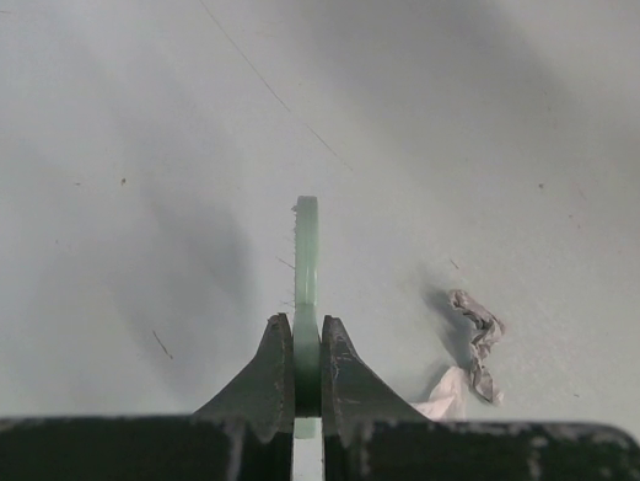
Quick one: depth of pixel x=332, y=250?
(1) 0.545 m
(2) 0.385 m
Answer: (2) 0.385 m
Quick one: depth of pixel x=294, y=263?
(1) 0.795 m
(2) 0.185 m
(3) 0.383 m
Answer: (3) 0.383 m
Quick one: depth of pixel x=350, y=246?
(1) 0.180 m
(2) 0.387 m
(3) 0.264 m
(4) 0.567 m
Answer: (2) 0.387 m
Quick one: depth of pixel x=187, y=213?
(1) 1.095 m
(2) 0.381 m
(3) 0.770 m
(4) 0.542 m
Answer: (2) 0.381 m
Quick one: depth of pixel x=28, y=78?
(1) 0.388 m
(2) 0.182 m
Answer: (1) 0.388 m
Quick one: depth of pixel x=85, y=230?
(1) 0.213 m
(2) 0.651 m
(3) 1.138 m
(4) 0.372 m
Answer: (4) 0.372 m
